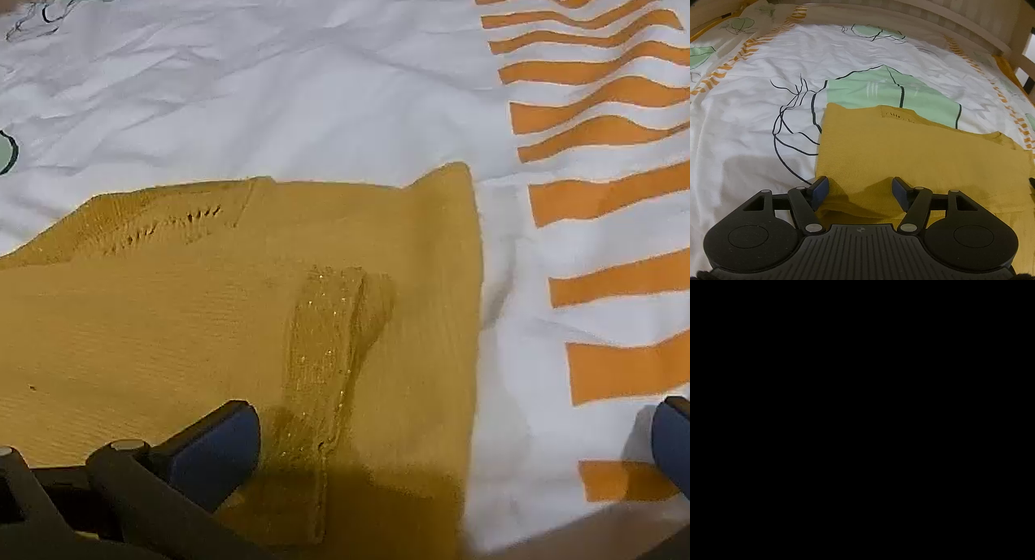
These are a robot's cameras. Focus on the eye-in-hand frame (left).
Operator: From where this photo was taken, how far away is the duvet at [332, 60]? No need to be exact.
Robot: around 0.28m
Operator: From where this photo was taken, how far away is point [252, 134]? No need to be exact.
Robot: around 0.25m
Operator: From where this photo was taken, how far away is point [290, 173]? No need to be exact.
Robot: around 0.23m
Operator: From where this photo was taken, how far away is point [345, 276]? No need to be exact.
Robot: around 0.17m
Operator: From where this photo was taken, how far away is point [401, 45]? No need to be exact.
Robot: around 0.28m
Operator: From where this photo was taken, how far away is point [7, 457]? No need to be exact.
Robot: around 0.08m
